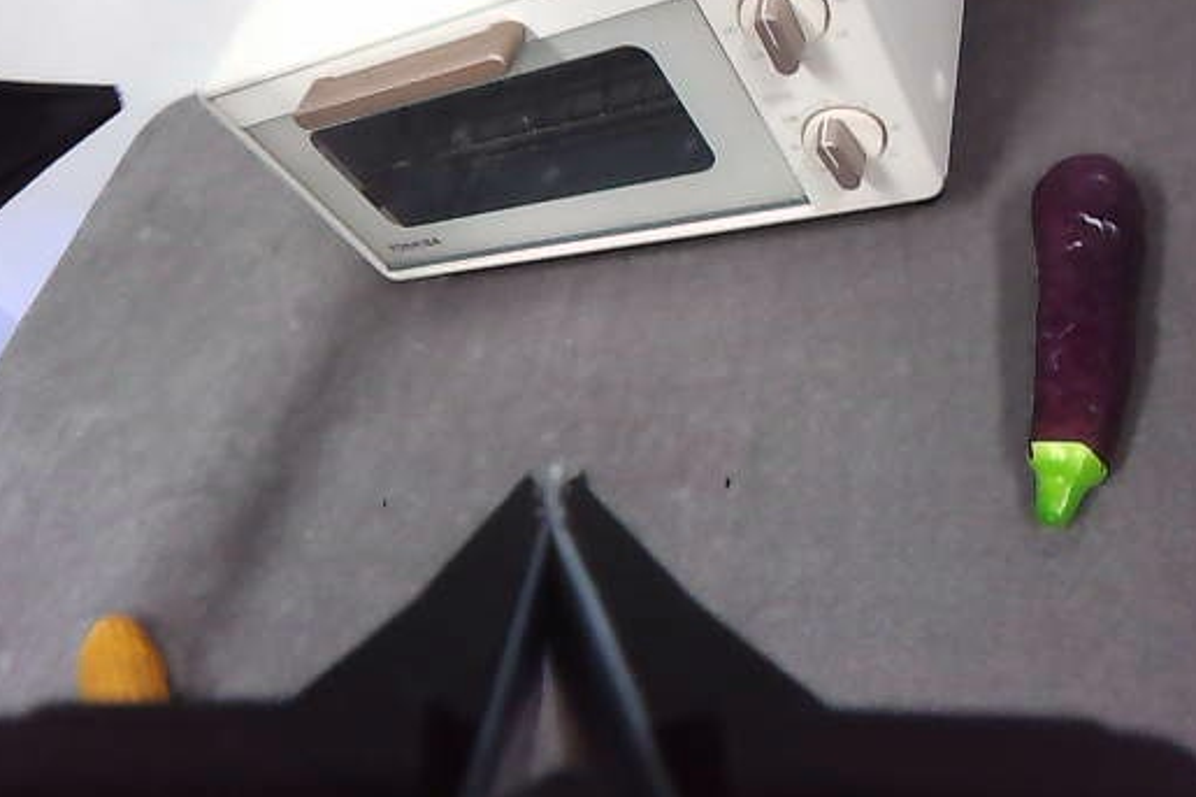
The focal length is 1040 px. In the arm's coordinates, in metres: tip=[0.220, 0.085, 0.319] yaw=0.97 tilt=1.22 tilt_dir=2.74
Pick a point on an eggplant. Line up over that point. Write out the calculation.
Eggplant: pixel (1085, 198)
Where the gripper would land: below the picture
Gap right in the picture ≈ 0.116 m
Gap up in the picture ≈ 0.264 m
Picture right, in the arm's axes = (cos(yaw), sin(yaw)) = (cos(0.97), sin(0.97)) = (0.565, 0.825)
Picture up, in the arm's axes = (-sin(yaw), cos(yaw)) = (-0.825, 0.565)
Move = gap right · picture right + gap up · picture up = 0.116 · (0.565, 0.825) + 0.264 · (-0.825, 0.565) = (-0.152, 0.245) m
New position = tip + move = (0.220, 0.085) + (-0.152, 0.245) = (0.068, 0.330) m
Length of the move = √((-0.152)² + 0.245²) = 0.288 m
Lined up before moving (within 0.02 m)? 0.288 ≥ 0.02, so no
